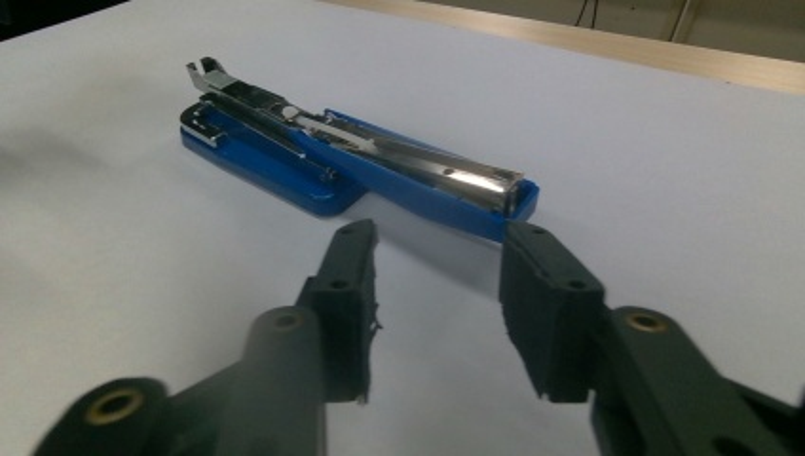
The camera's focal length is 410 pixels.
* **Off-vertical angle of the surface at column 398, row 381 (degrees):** 90°
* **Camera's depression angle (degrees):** 45°
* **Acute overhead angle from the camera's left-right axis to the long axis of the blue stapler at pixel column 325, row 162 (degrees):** 37°
